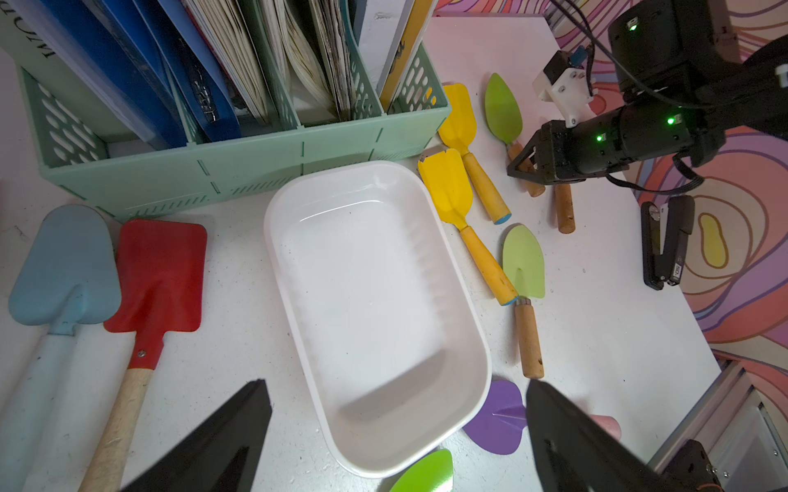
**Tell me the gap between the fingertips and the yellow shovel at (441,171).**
31.4 centimeters

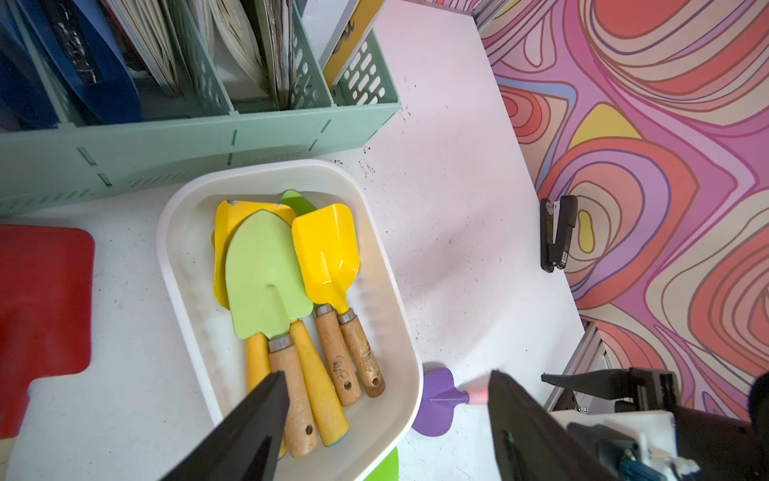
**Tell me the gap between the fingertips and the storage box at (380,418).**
21.1 centimeters

